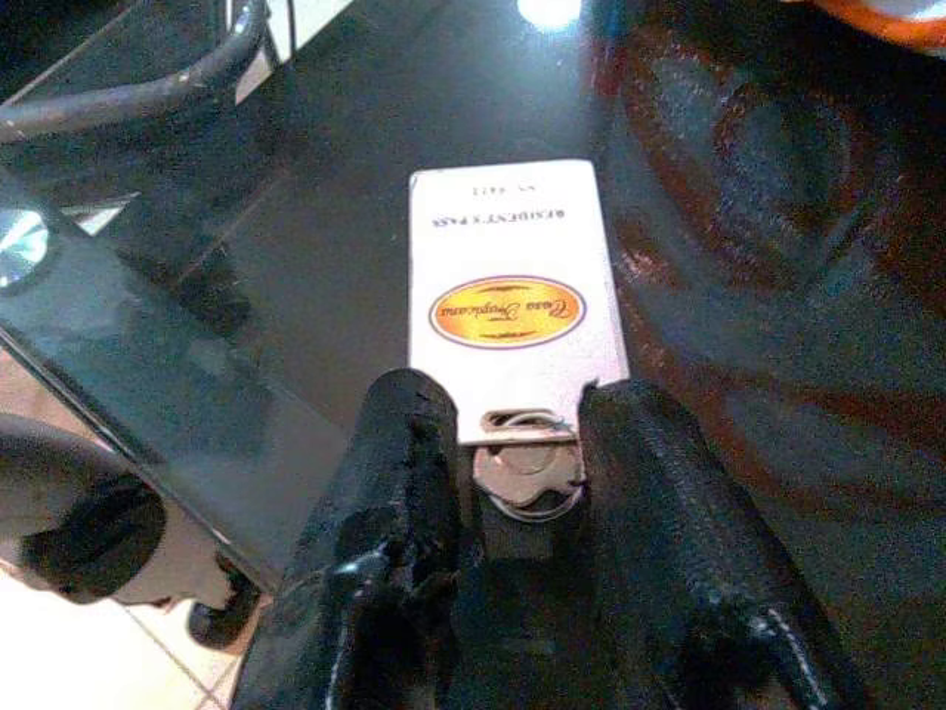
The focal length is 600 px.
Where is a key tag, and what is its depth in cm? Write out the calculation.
Pixel: (513, 306)
Endpoints: (410, 351), (621, 335)
Size in pixels = sqrt((621 - 410)^2 + (351 - 335)^2) = 212 px
True size: about 4.3 cm
Depth = focal length * true size / size in pixels = 600 * 4.3 / 212 = 12.2 cm
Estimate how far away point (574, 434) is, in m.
0.110
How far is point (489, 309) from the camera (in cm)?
12.9
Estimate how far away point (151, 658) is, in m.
0.767
